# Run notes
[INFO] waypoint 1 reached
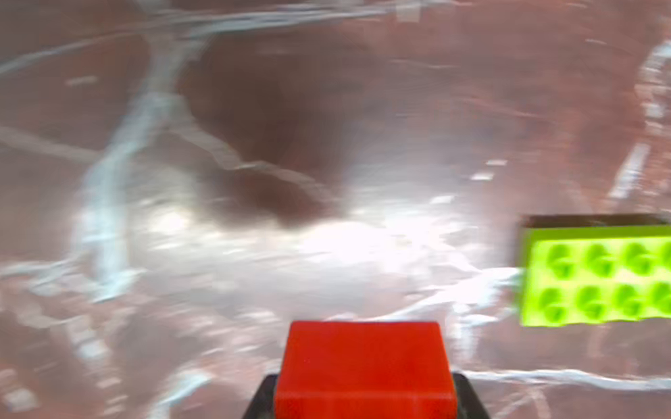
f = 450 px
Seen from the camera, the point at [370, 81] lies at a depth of 13 centimeters.
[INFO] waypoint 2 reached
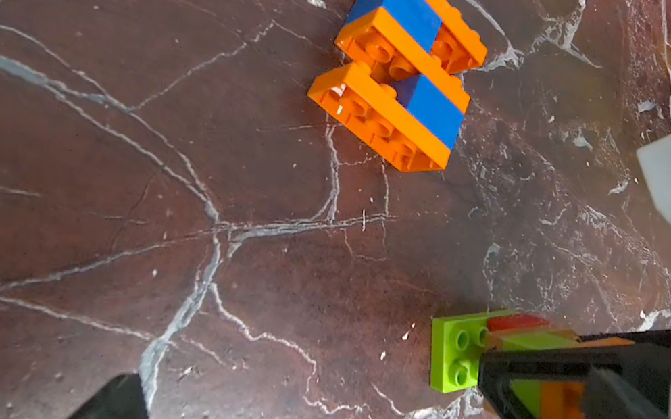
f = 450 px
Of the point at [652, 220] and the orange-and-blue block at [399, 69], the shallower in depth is the orange-and-blue block at [399, 69].
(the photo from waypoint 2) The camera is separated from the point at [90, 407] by 9 centimeters.
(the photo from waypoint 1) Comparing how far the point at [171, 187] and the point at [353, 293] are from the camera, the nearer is the point at [171, 187].
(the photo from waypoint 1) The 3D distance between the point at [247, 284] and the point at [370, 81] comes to 7 centimeters.
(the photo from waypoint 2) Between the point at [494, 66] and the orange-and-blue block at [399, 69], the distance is 10 centimeters.
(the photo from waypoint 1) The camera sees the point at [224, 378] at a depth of 17 centimeters.
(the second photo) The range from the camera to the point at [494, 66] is 27 centimeters.
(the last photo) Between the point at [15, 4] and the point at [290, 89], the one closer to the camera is the point at [15, 4].
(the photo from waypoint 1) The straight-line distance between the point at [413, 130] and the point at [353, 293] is 6 centimeters.
